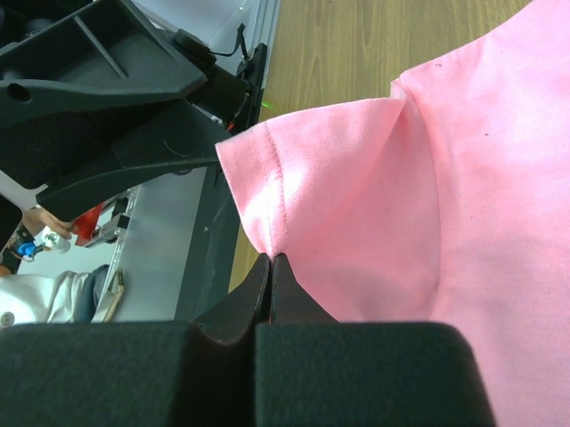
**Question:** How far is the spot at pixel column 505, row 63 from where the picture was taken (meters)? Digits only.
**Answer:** 0.213

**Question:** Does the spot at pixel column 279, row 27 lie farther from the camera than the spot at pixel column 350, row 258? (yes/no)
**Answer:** yes

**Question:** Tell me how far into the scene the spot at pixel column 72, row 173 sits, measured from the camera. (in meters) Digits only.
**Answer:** 0.193

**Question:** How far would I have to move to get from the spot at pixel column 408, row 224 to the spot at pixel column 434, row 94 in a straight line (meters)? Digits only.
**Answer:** 0.099

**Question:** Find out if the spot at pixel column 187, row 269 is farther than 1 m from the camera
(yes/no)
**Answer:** no

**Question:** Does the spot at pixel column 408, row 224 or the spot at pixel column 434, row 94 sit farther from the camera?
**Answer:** spot at pixel column 434, row 94

